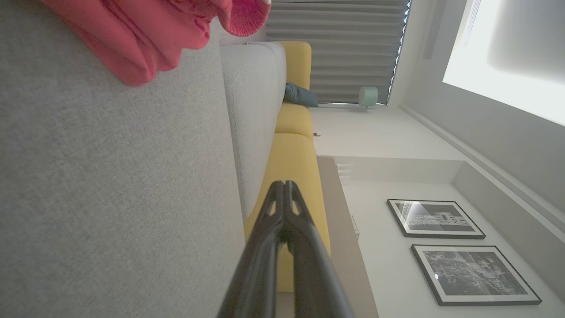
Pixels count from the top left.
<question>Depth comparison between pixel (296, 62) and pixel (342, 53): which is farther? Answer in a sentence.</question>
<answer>Checking pixel (296, 62) against pixel (342, 53), the farther from the camera turns out to be pixel (342, 53).</answer>
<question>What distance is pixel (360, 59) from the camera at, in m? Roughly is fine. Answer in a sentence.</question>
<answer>Pixel (360, 59) has a depth from the camera of 3.4 meters.</answer>
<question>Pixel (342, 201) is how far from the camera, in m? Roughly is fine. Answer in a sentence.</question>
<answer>Seen from the camera, pixel (342, 201) lies at a depth of 1.5 meters.</answer>
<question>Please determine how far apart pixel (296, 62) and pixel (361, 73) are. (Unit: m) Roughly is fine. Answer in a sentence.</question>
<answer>Taking depth into account, pixel (296, 62) and pixel (361, 73) are 1.5 meters apart.</answer>
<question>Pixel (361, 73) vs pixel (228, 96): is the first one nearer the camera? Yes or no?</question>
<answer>no</answer>
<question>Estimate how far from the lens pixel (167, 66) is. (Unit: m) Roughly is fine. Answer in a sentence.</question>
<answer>From the viewpoint of this photo, pixel (167, 66) is 0.2 meters away.</answer>
